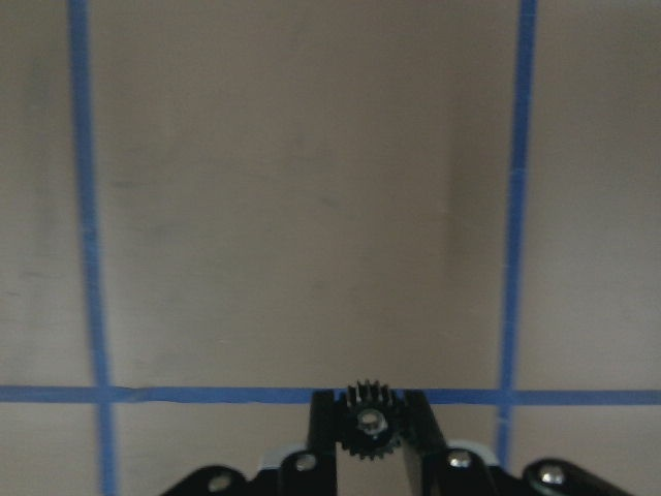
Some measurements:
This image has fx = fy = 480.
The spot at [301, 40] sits 25.4 centimetres from the camera.
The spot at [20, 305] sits 26.5 centimetres from the camera.
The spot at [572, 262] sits 28.2 centimetres from the camera.
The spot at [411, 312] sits 28.1 centimetres from the camera.
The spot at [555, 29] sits 26.1 centimetres from the camera.
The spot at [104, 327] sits 27.0 centimetres from the camera.
